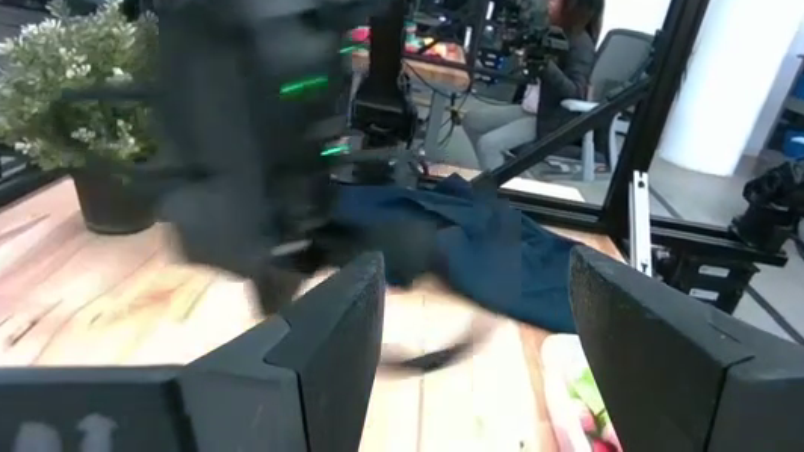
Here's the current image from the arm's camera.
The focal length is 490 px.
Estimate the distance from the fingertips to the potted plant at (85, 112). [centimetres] The potted plant at (85, 112) is located 39.4 centimetres from the end effector's fingertips.
